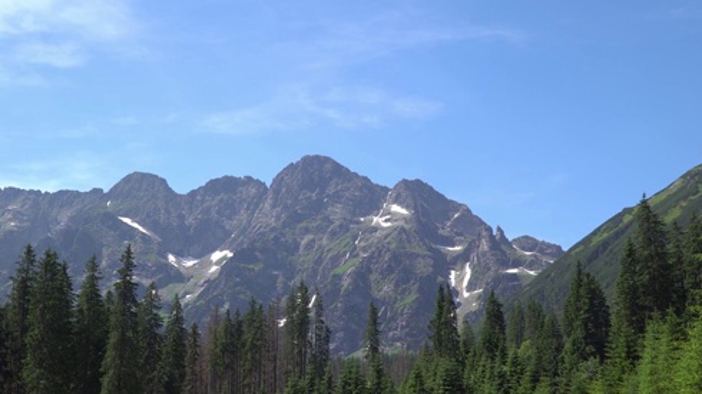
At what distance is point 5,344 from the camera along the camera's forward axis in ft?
245

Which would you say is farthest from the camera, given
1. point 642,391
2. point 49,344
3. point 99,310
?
point 99,310

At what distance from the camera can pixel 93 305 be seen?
72334mm

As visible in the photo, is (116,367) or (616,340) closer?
(116,367)

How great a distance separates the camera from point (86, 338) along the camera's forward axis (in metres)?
69.1

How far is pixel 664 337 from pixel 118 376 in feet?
156

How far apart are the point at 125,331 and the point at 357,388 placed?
28.4 m

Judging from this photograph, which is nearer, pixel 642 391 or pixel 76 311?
pixel 642 391

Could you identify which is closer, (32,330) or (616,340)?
(32,330)

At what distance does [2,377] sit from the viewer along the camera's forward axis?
242 ft

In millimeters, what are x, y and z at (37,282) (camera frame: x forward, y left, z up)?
(64065, 30320, -8310)

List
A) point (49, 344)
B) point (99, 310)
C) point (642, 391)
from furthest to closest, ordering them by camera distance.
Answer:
point (99, 310), point (49, 344), point (642, 391)

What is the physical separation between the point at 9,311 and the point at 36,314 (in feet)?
53.3

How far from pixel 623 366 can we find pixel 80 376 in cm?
5482

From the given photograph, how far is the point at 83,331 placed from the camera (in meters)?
69.0

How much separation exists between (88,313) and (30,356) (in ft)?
36.2

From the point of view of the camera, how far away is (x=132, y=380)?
6466 cm

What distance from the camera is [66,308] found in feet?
215

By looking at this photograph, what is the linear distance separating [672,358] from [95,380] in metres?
55.3

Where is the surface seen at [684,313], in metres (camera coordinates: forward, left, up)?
(71.20, -34.30, -12.00)

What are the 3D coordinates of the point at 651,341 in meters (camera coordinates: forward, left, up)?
(47.64, -20.75, -10.04)

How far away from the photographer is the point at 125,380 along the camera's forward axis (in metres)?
64.2

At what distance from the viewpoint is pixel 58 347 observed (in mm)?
62217
